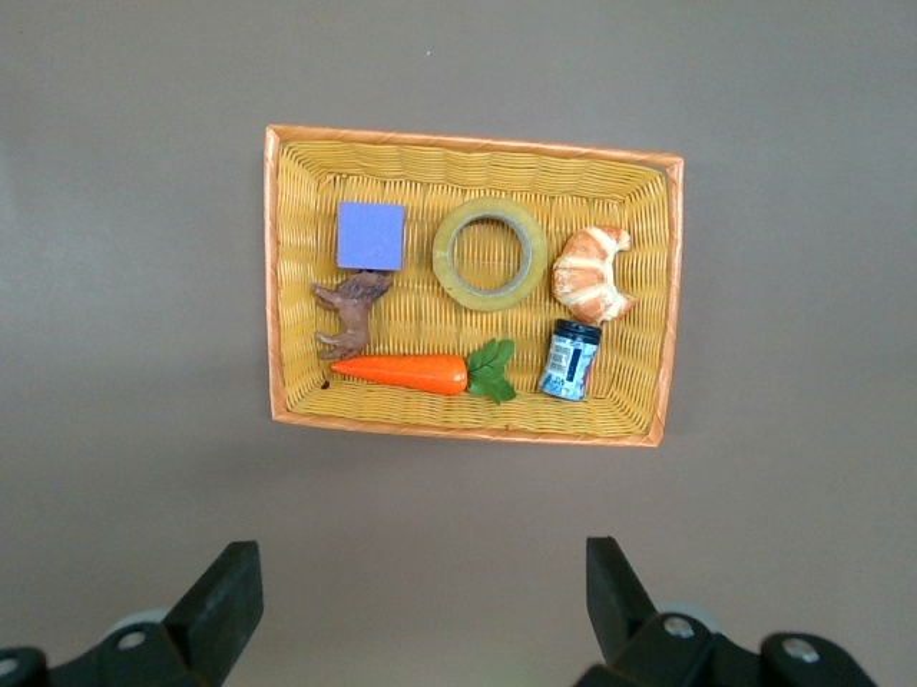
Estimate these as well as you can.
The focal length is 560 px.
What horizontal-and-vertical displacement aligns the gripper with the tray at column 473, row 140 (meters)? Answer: Move the gripper 0.025 m right and 0.205 m up.
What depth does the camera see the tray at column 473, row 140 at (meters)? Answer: Close to 0.503 m.
